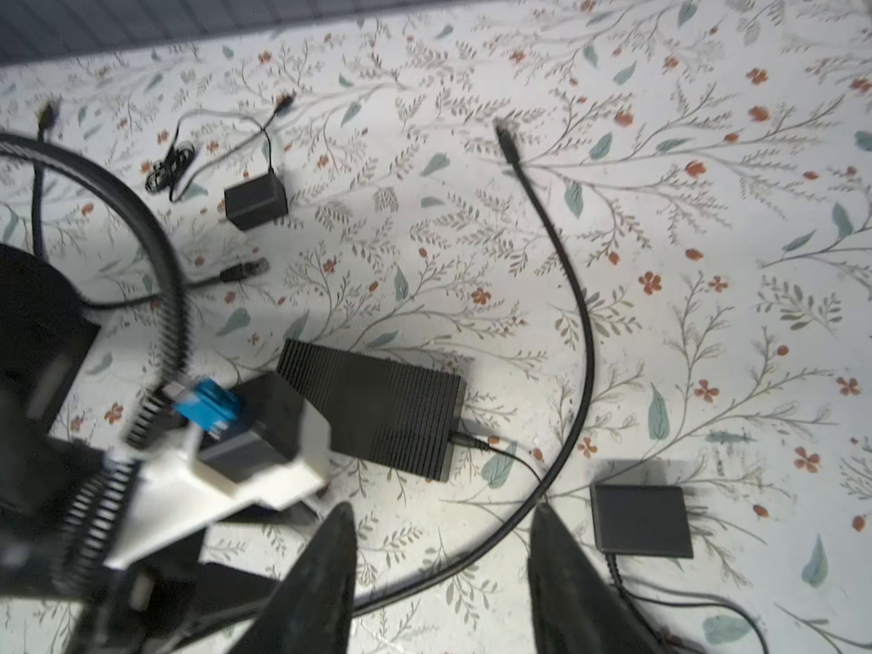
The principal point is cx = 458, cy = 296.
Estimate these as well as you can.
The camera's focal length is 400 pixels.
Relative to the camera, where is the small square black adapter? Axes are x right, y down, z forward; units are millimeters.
(114, 120, 229)

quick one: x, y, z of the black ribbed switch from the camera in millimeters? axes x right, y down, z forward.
(-43, 75, 278)

